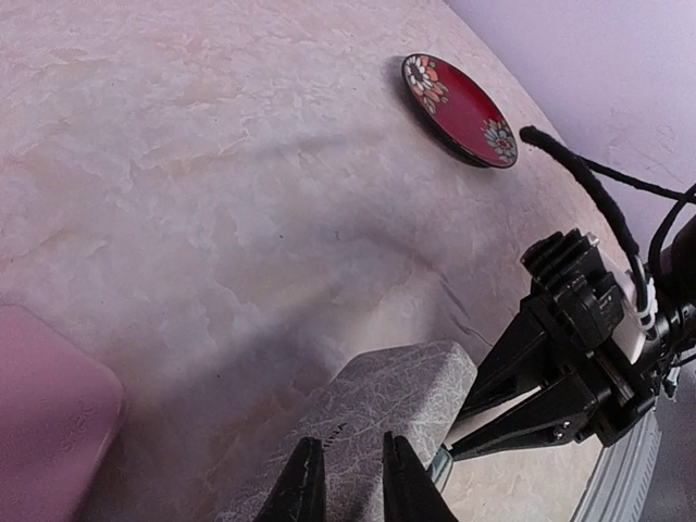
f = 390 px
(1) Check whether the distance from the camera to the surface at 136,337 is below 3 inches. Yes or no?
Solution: No
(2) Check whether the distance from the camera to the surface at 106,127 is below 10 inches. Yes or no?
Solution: Yes
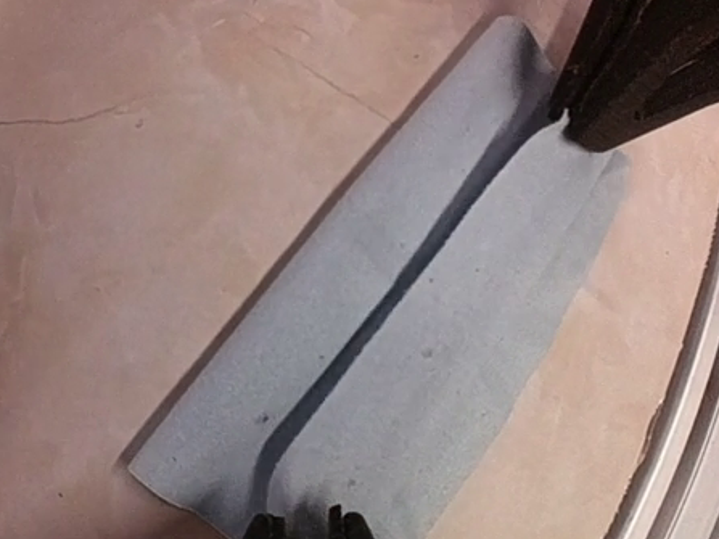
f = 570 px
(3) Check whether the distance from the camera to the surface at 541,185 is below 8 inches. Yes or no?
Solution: Yes
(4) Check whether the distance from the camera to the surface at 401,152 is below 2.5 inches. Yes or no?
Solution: No
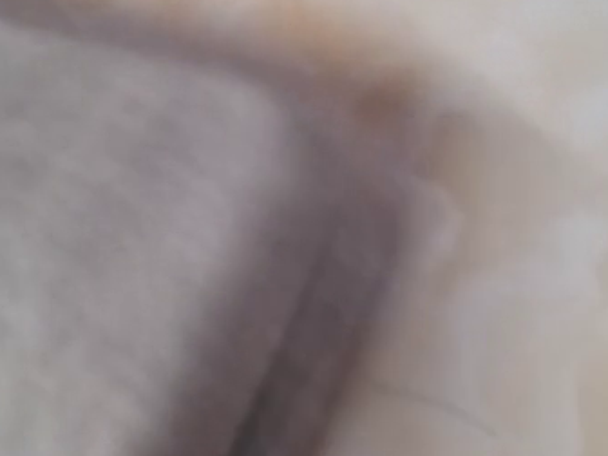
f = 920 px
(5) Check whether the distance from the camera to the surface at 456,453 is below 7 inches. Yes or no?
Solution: Yes
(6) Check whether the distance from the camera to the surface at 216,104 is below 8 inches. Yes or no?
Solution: Yes
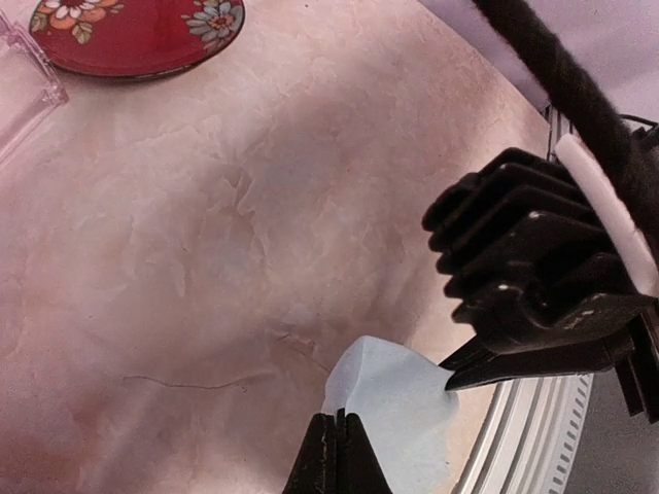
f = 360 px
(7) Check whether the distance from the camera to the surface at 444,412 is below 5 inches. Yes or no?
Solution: No
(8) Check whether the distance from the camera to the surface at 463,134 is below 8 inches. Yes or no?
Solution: No
